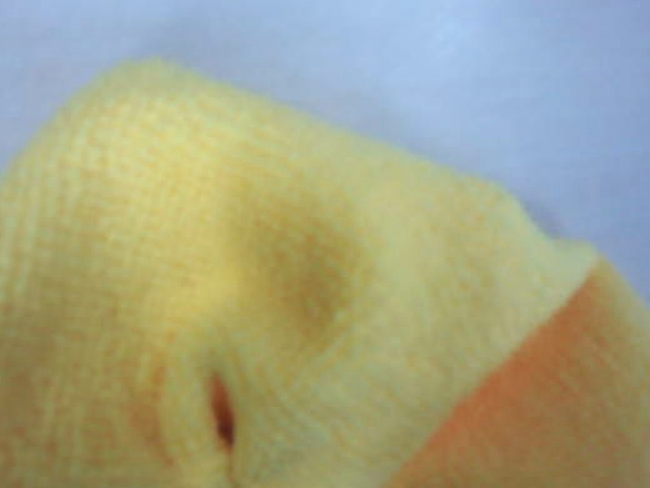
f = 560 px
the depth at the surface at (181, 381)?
About 0.086m.
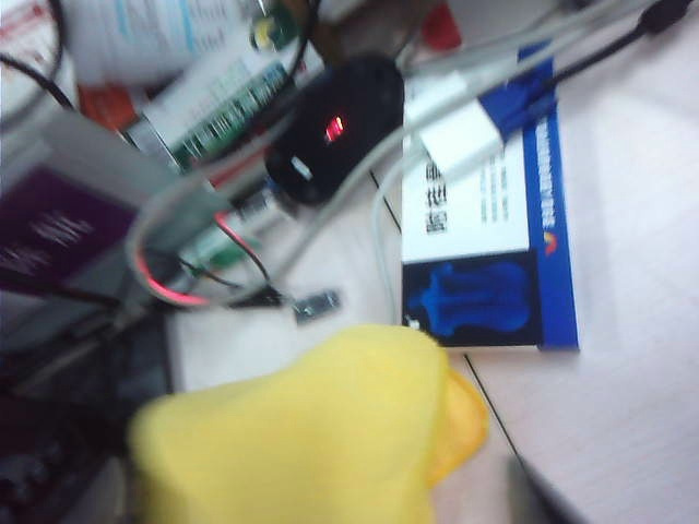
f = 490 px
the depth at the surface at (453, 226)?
About 0.295m.
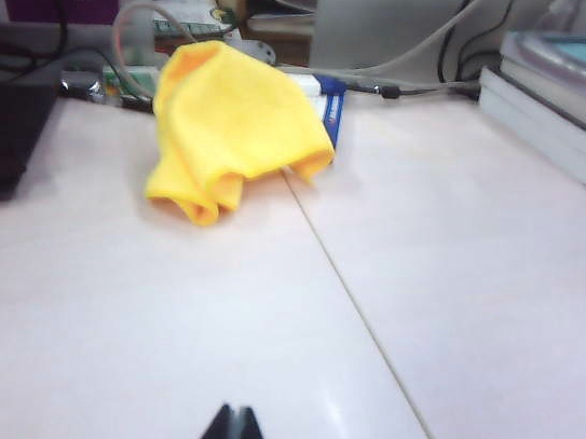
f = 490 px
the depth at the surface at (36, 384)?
About 0.269m.
